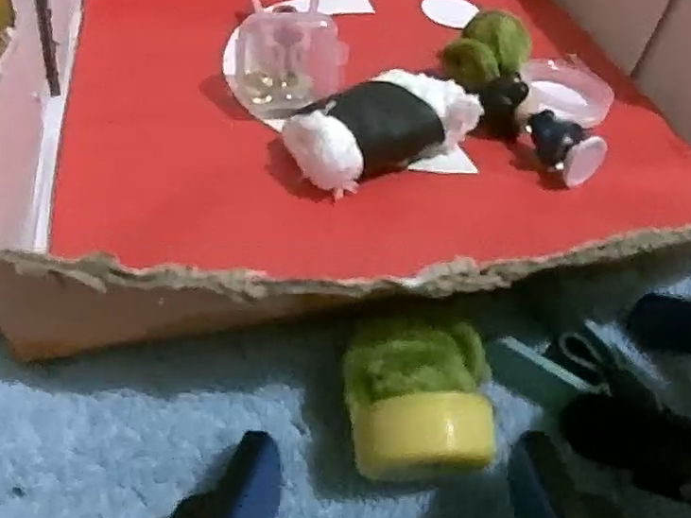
depth from camera for the green plush at [395, 358]
1. 11.9 cm
2. 23.5 cm
1. 11.9 cm
